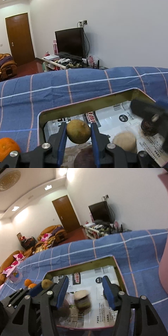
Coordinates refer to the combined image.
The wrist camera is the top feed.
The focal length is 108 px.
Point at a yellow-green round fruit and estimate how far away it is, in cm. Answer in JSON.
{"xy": [78, 130], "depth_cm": 10.2}
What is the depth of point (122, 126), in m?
0.183
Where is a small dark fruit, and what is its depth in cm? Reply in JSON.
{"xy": [147, 128], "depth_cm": 14.5}
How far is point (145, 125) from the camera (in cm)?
15.1
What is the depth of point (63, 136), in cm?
9.4
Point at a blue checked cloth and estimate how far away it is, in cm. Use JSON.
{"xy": [15, 105], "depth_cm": 22.5}
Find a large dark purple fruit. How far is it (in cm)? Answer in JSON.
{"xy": [90, 166], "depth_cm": 9.2}
